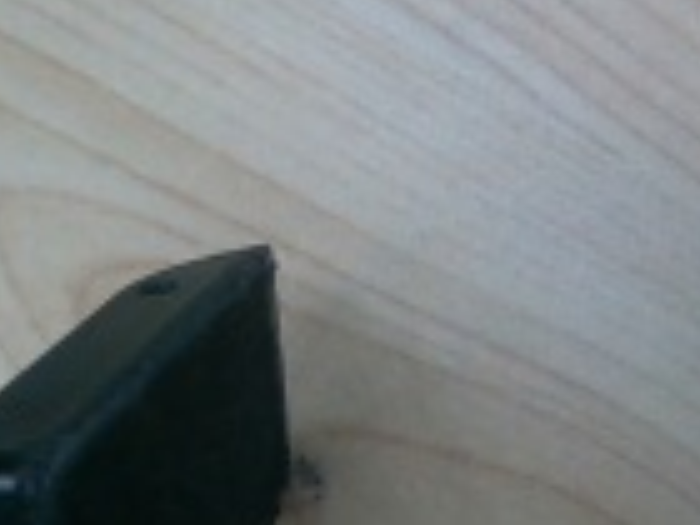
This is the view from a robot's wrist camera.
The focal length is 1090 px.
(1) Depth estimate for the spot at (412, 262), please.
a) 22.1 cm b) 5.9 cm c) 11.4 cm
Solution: c) 11.4 cm
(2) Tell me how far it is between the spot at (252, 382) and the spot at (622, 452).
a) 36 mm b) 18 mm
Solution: a) 36 mm
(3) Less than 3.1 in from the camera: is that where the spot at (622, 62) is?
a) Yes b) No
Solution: b) No
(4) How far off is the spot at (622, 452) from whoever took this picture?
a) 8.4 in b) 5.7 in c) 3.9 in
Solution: c) 3.9 in
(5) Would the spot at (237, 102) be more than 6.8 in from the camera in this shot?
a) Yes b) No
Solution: b) No
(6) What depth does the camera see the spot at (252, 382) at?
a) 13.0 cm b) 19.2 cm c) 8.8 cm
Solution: c) 8.8 cm
